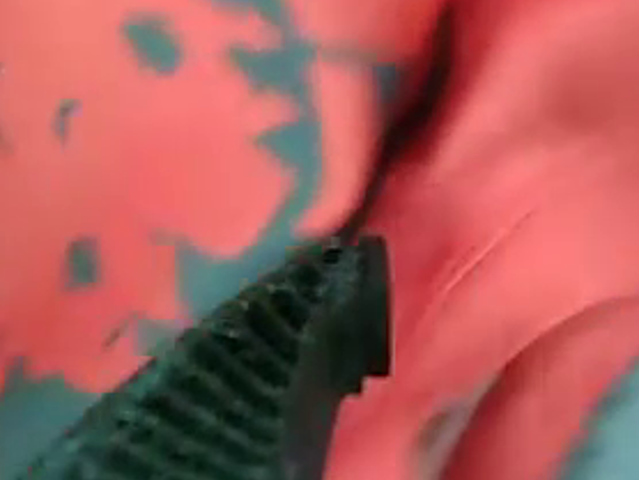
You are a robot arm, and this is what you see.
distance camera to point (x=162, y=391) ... 10.6 cm.
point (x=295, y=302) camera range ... 12.2 cm.
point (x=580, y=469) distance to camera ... 20.9 cm.
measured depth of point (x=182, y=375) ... 10.8 cm.
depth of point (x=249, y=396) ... 10.7 cm.
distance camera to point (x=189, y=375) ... 10.8 cm.
